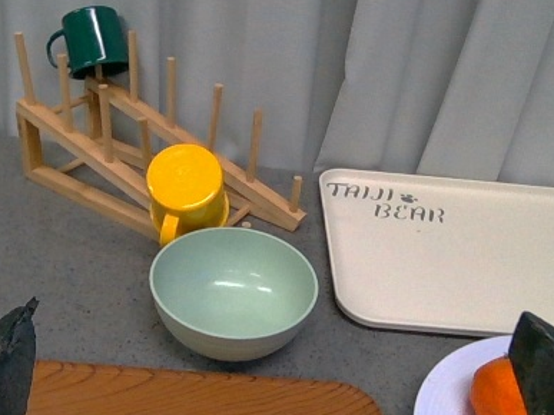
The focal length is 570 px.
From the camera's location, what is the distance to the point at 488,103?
69.3 cm

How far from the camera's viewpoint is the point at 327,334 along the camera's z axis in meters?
0.512

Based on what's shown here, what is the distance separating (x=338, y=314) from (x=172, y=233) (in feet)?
0.561

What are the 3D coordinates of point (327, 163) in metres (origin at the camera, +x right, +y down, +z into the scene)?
(0.063, -0.056, 0.751)

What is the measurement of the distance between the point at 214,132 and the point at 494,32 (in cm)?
32.4

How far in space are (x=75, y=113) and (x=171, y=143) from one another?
0.482ft

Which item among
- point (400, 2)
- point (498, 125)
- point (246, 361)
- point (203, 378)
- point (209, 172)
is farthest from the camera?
point (498, 125)

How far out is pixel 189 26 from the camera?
0.667 m

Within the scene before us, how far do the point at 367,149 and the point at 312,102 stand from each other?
0.304 ft

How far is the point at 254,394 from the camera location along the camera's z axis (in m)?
0.426

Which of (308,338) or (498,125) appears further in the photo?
(498,125)

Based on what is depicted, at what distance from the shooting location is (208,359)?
46.5 cm

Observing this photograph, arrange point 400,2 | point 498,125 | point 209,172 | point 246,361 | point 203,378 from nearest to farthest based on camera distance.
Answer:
point 203,378 < point 246,361 < point 209,172 < point 400,2 < point 498,125

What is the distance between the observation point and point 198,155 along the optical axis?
0.516m

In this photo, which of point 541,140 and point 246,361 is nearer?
point 246,361

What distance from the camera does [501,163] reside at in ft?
2.440

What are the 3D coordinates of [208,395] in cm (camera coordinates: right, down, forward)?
(-5.1, 14.0, 41.8)

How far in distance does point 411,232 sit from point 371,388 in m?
0.245

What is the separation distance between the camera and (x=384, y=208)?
0.703m

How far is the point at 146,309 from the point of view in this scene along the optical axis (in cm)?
50.7

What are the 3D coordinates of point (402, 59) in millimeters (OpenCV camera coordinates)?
(141, -168, 673)

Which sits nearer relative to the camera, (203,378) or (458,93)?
(203,378)

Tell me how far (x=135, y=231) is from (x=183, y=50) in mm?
231
